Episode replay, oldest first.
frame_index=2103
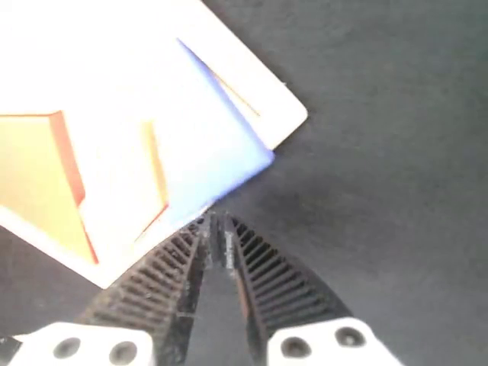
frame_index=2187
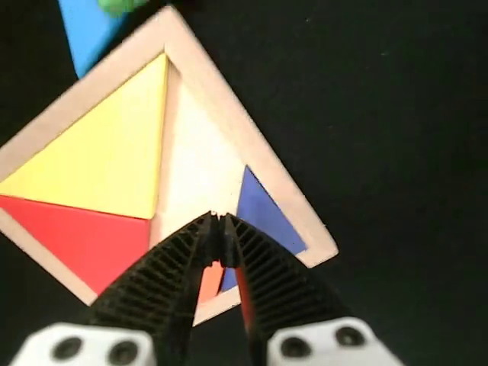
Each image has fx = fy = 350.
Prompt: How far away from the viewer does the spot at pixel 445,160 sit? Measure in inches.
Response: 6.3 in.

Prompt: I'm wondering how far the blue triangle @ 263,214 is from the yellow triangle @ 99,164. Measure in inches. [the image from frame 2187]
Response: 3.1 in.

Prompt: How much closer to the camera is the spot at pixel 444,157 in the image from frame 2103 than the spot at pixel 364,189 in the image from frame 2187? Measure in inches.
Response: 1.3 in.

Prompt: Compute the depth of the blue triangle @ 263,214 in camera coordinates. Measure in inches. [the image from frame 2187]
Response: 6.6 in.

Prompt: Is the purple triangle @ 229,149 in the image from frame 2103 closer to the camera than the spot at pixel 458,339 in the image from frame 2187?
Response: Yes.

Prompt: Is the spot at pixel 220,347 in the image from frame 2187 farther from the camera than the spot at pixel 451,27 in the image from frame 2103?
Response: Yes.

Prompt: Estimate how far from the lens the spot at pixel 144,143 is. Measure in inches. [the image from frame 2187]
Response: 5.9 in.

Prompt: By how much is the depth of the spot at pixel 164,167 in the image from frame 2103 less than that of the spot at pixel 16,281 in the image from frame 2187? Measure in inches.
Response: 2.0 in.

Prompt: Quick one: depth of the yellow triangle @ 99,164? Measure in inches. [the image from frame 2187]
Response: 6.1 in.

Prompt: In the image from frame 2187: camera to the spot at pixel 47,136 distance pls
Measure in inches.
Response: 5.9 in.

